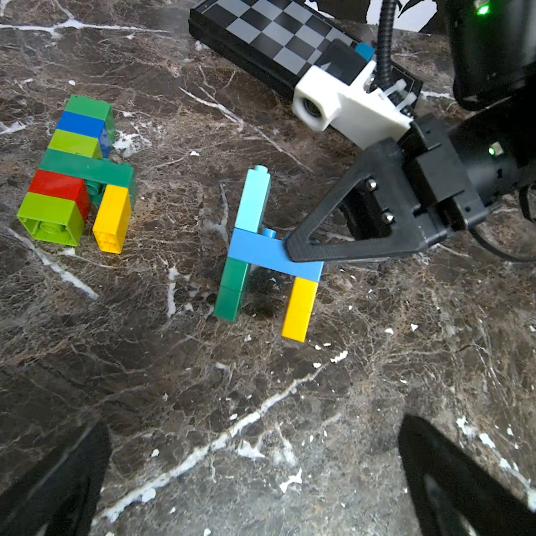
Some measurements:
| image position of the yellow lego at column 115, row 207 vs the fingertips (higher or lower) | higher |
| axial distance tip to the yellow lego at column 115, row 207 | 5.9 inches |
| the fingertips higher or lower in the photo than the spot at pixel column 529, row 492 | higher |
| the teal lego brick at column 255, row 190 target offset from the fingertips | 0.2 inches right, 1.4 inches up, 5.6 inches forward |
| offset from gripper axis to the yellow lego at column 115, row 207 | 3.9 inches left, 0.8 inches up |
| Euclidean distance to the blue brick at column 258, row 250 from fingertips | 4.8 inches |
